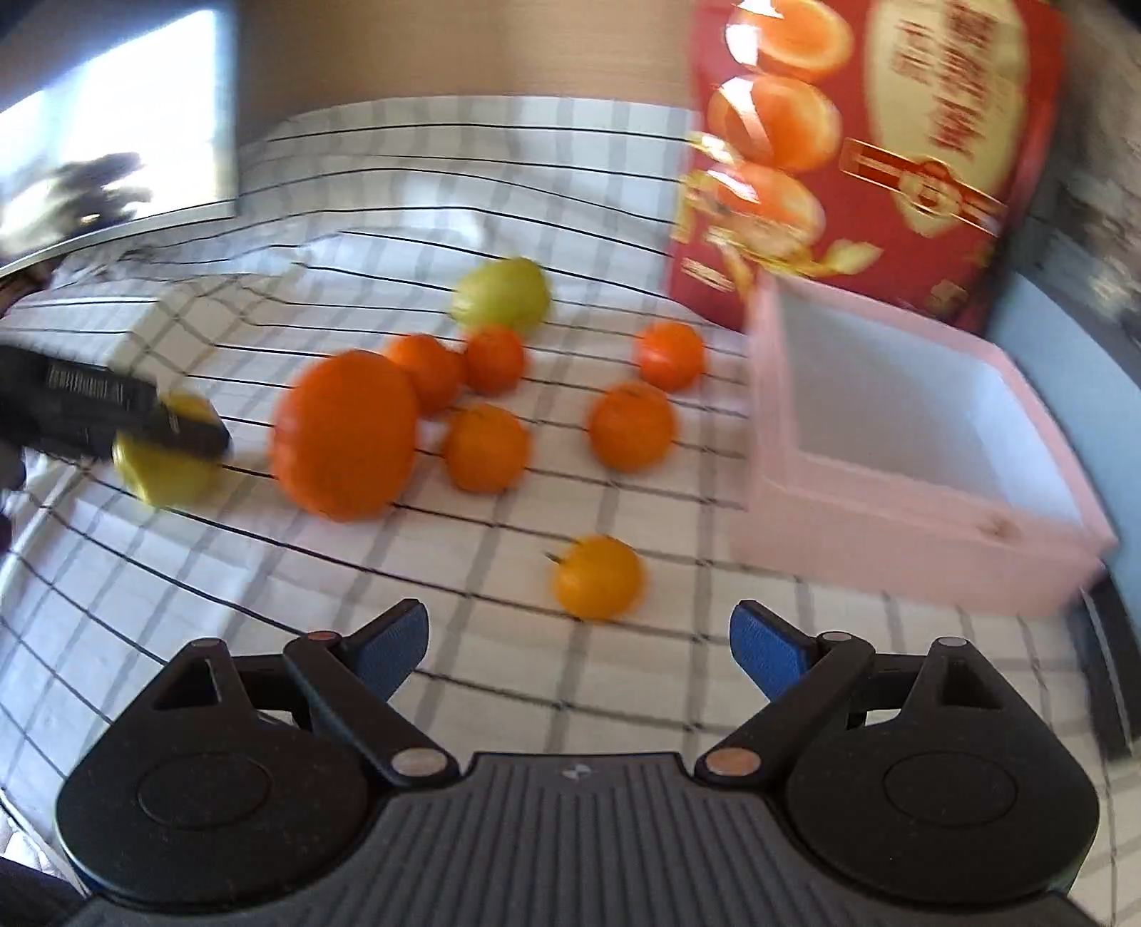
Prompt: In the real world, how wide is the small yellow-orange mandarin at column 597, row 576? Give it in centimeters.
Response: 3.7cm.

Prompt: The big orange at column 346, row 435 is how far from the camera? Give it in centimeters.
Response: 20.5cm.

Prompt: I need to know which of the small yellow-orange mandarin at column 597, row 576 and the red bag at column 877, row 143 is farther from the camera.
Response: The red bag.

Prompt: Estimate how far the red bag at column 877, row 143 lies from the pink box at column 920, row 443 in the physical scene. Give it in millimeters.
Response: 203mm.

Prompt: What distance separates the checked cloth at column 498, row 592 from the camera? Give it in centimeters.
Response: 21.7cm.

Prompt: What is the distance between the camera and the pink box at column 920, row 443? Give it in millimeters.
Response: 305mm.

